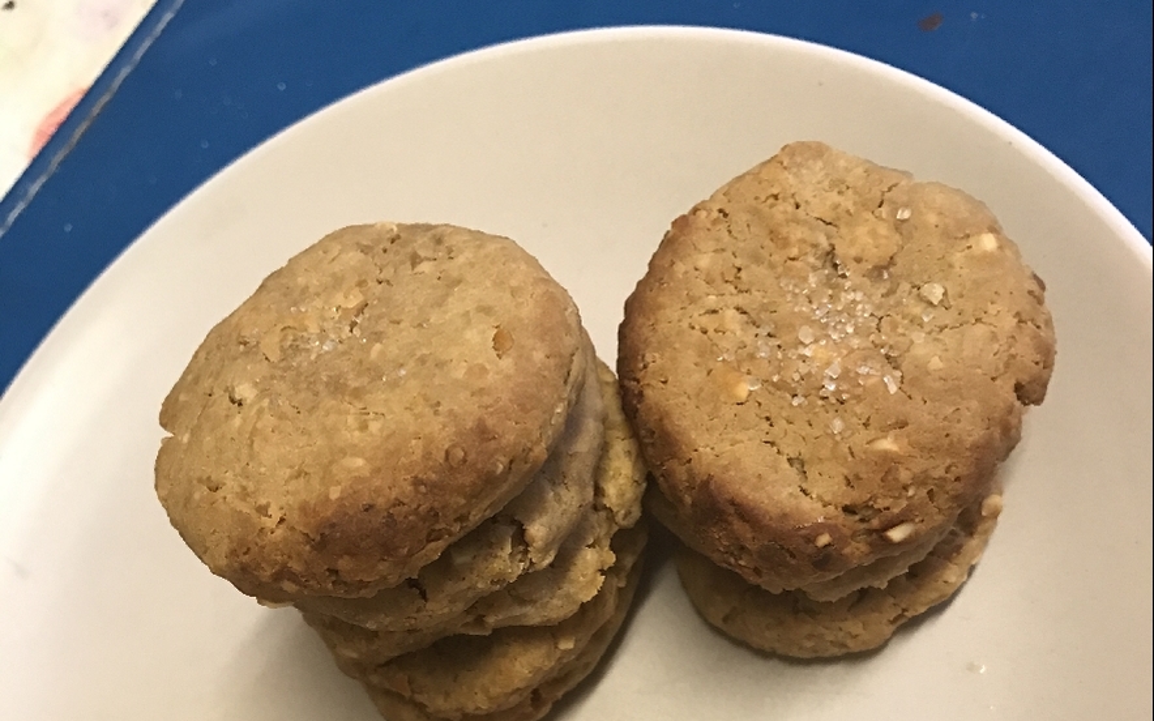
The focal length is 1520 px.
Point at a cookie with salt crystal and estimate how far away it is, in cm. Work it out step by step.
Position in the image: (829, 366)
Edge pixels: (692, 542), (966, 197)
Span in pixels = sqrt((966 - 692)^2 + (542 - 197)^2) = 441 px
Actual span ≈ 6.4 cm
Depth = focal length * actual span / span in pixels = 1520 * 6.4 / 441 = 22.1 cm
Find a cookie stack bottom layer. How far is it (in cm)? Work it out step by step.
Position in the image: (843, 613)
Edge pixels: (708, 621), (979, 558)
Span in pixels = sqrt((979 - 708)^2 + (621 - 558)^2) = 278 px
Actual span ≈ 4.3 cm
Depth = focal length * actual span / span in pixels = 1520 * 4.3 / 278 = 23.5 cm
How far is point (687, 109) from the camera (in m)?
0.28
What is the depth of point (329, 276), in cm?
22.7
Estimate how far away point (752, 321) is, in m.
0.23
